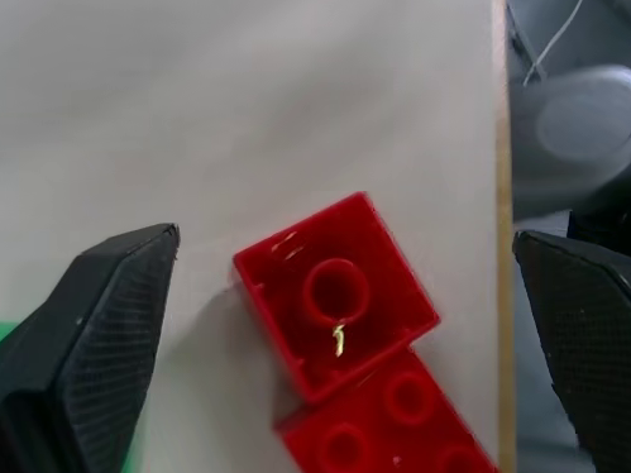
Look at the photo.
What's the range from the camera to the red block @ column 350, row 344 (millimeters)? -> 110 millimetres
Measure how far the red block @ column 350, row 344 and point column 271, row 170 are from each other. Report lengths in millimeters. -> 51 millimetres
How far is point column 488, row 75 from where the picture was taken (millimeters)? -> 160 millimetres
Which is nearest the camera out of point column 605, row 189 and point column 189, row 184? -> point column 189, row 184
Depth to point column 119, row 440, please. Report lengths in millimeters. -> 73 millimetres
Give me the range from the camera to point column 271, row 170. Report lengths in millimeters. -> 133 millimetres
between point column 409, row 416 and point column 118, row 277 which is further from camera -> point column 409, row 416
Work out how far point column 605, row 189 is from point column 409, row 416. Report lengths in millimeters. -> 267 millimetres
